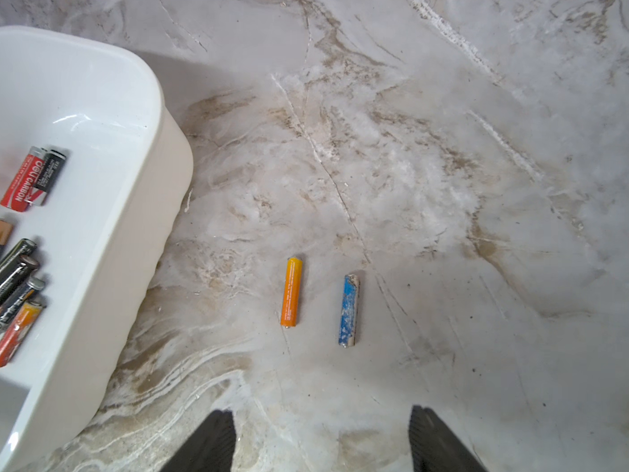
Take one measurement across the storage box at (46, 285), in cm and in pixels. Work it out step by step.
True span ~ 23.8 cm
Edge pixels: (46, 30), (46, 455)
Span in the image = 455 - 30 = 425 px
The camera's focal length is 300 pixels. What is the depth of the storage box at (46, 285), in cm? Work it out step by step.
Distance = focal length * true span / span in the image = 300 * 23.8 / 425 = 16.8 cm
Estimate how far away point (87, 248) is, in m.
0.225
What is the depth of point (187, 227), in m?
0.225
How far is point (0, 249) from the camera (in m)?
0.227
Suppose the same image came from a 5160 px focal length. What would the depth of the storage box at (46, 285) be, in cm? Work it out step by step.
Distance = focal length * true span / span in the image = 5160 * 23.8 / 425 = 289.0 cm
